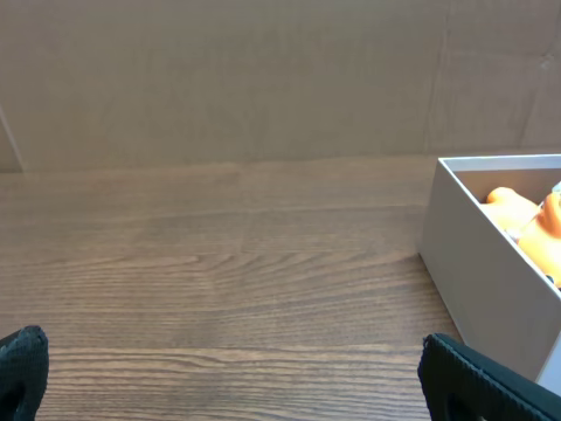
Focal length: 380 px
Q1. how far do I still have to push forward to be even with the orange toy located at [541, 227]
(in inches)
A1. 7.1

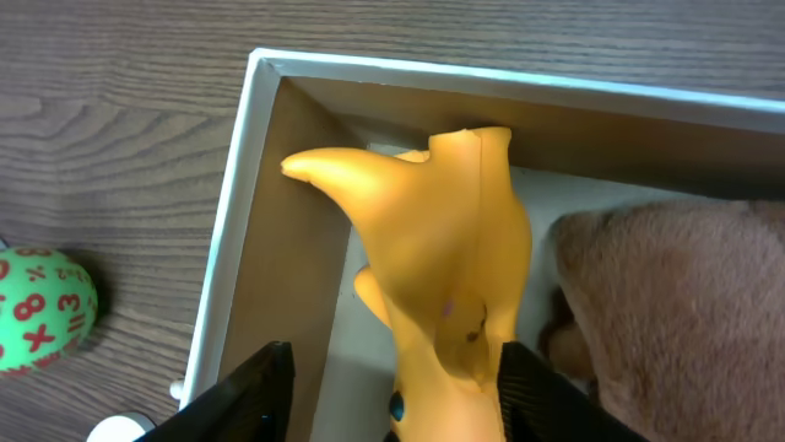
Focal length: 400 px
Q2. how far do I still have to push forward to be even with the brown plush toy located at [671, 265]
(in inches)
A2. 0.8

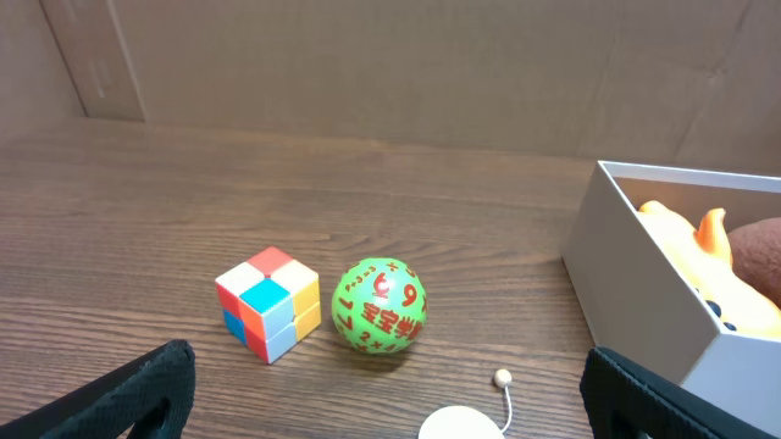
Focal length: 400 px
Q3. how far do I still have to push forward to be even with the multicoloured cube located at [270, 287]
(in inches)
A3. 5.7

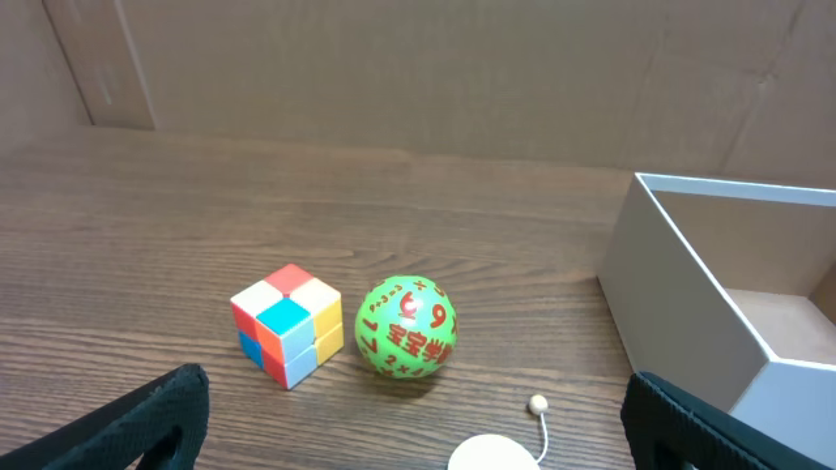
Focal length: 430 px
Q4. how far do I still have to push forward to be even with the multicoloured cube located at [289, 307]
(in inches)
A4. 5.7

